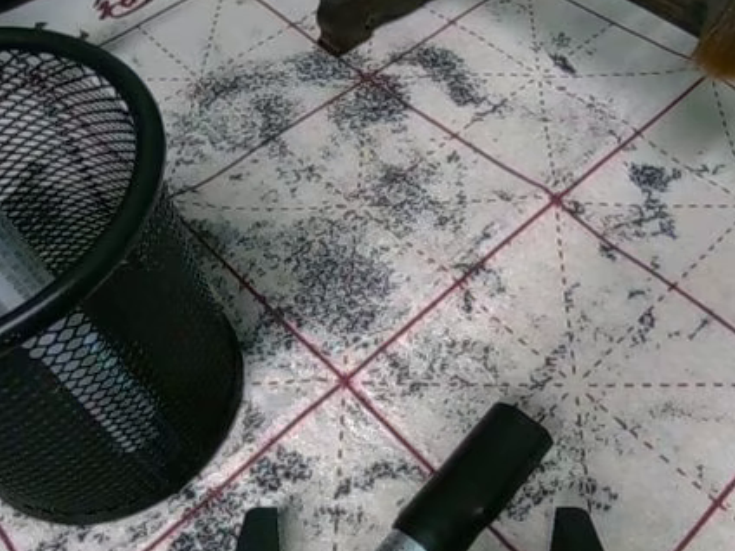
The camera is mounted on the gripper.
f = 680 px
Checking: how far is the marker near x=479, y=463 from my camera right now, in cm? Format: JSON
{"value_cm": 17}
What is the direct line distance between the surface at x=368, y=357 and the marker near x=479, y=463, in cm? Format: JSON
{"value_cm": 5}
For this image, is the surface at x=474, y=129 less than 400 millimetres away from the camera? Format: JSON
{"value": true}
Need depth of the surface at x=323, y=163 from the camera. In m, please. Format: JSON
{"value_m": 0.26}
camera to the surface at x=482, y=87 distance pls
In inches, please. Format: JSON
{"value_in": 11}
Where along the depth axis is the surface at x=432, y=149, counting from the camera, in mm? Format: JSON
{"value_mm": 258}
